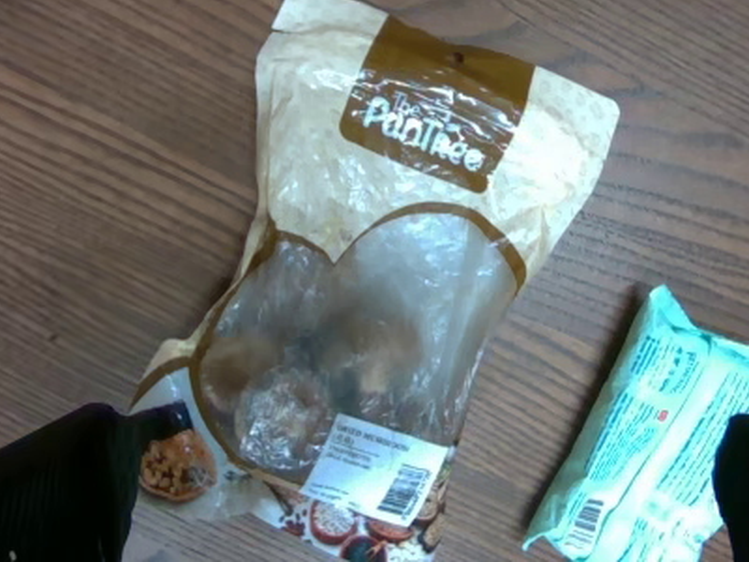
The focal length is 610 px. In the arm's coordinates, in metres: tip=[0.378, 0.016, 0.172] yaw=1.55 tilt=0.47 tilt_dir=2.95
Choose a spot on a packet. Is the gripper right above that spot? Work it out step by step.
Packet: pixel (665, 431)
Spot straight below the gripper: (386, 314)
Error right in the image: about 0.119 m
Error up in the image: about -0.052 m
Image right, in the arm's axes = (cos(yaw), sin(yaw)) = (cos(1.55), sin(1.55)) = (0.021, 1.000)
Image up, in the arm's axes = (-sin(yaw), cos(yaw)) = (-1.000, 0.021)
Move = error right * image right + error up * image up = 0.119 * (0.021, 1.000) + (-0.052) * (-1.000, 0.021) = (0.054, 0.118) m
New position = tip + move = (0.378, 0.016) + (0.054, 0.118) = (0.432, 0.134) m
Distance to move = sqrt(0.054^2 + 0.118^2) = 0.130 m
Lined up (within 0.02 m)? 0.130 >= 0.02, so no
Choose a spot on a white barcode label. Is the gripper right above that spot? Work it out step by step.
White barcode label: pixel (381, 461)
Spot straight below the gripper: (386, 314)
Error right in the image: about -0.002 m
Error up in the image: about -0.056 m
Image right, in the arm's axes = (cos(yaw), sin(yaw)) = (cos(1.55), sin(1.55)) = (0.021, 1.000)
Image up, in the arm's axes = (-sin(yaw), cos(yaw)) = (-1.000, 0.021)
Move = error right * image right + error up * image up = -0.002 * (0.021, 1.000) + (-0.056) * (-1.000, 0.021) = (0.056, -0.003) m
New position = tip + move = (0.378, 0.016) + (0.056, -0.003) = (0.434, 0.013) m
Distance to move = sqrt(0.056^2 + (-0.003)^2) = 0.056 m
Lined up (within 0.02 m)? 0.056 >= 0.02, so no
